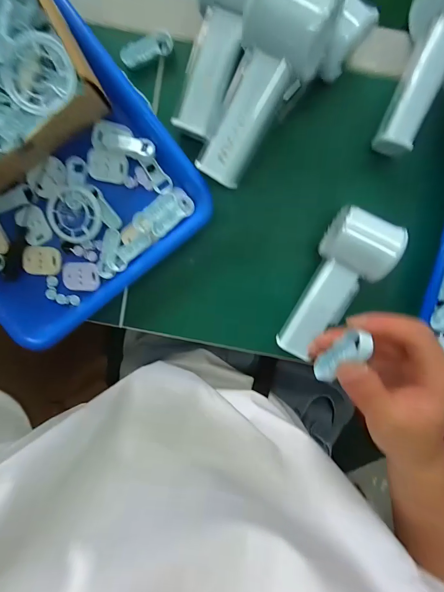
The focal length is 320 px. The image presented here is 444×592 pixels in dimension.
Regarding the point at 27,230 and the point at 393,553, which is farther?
the point at 27,230

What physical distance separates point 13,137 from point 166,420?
0.279 metres

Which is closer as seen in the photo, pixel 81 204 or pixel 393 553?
pixel 393 553

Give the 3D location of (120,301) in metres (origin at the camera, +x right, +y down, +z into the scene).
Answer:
(-0.111, 0.006, 0.349)

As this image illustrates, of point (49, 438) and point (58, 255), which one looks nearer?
point (49, 438)

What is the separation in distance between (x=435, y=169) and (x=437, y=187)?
0.018 m

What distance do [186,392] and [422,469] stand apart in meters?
0.213

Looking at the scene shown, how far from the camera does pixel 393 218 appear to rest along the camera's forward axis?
35.1cm

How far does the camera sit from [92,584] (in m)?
0.154

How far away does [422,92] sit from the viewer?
0.272 m

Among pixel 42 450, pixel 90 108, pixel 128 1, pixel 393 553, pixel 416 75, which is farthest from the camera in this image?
pixel 128 1

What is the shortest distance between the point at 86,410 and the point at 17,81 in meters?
0.268

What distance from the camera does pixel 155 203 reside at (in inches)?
12.47

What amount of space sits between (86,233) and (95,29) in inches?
7.96

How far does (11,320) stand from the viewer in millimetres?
319

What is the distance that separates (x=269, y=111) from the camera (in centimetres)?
26.0

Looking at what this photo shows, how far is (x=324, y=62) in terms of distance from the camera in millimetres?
270

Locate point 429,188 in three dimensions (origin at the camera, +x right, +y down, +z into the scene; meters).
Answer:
(0.216, -0.111, 0.328)

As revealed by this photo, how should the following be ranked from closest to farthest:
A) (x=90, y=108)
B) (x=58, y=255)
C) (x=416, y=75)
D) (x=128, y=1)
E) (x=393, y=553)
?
(x=393, y=553) → (x=416, y=75) → (x=90, y=108) → (x=58, y=255) → (x=128, y=1)

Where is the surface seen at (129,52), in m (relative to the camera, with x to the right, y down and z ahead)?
(-0.089, -0.232, 0.302)

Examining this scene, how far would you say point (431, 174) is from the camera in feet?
1.063

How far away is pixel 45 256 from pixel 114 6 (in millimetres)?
406

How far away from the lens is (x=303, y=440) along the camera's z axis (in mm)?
333
